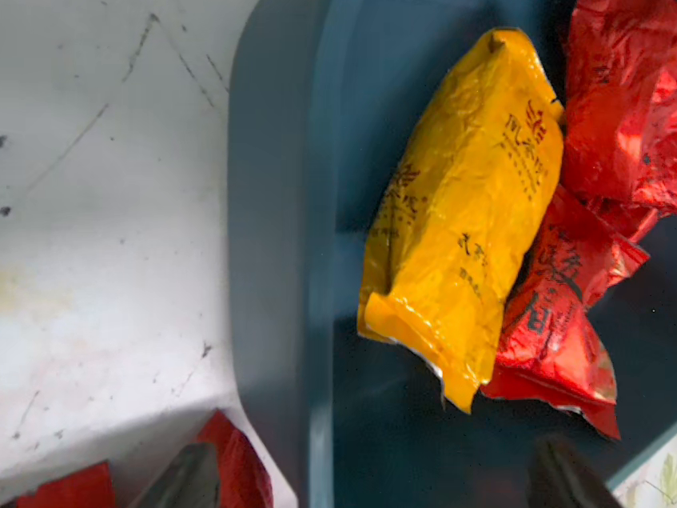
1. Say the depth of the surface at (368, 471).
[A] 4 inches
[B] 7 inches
B
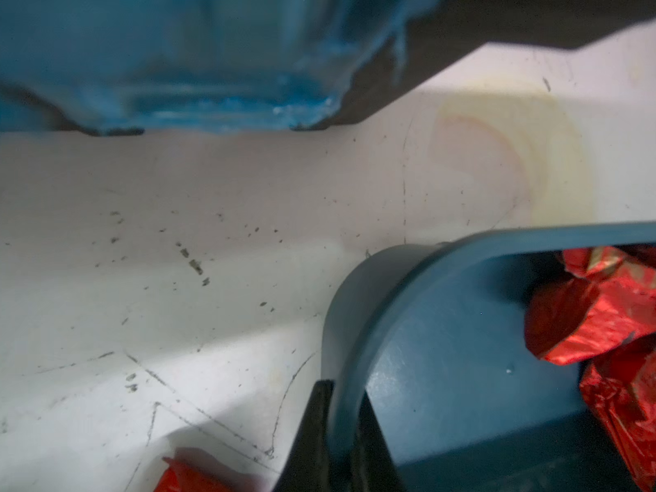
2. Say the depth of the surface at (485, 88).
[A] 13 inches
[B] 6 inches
B
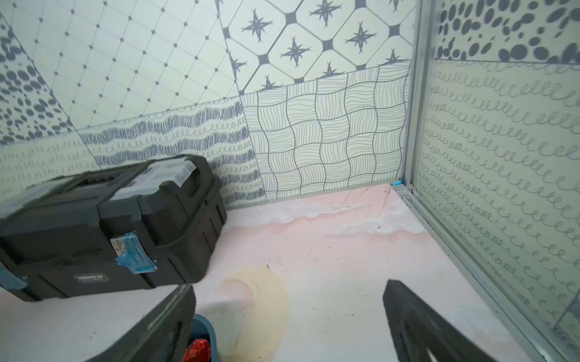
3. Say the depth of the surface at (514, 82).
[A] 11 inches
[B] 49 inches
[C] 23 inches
A
